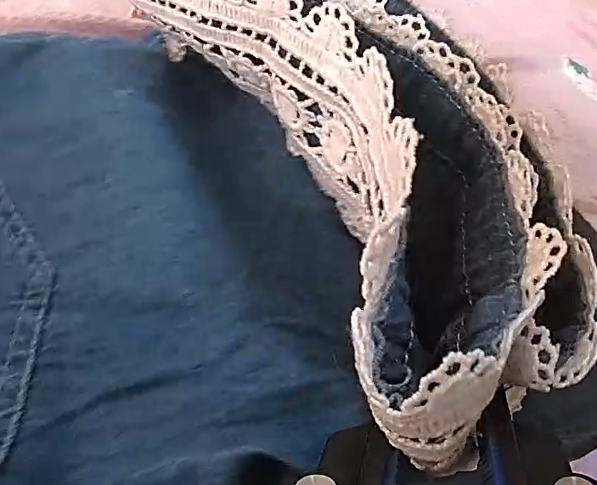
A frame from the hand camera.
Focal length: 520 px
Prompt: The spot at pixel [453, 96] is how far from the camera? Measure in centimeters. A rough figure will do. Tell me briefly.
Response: Looks like 10 centimetres.

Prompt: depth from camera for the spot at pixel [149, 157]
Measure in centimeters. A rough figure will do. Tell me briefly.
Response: Roughly 16 centimetres from the viewpoint.

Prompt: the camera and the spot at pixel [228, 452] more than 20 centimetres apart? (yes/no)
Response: No

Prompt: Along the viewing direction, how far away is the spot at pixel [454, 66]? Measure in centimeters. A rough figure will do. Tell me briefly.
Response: It's roughly 11 centimetres from the lens.

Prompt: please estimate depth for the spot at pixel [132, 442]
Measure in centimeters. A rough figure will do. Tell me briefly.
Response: About 11 centimetres.

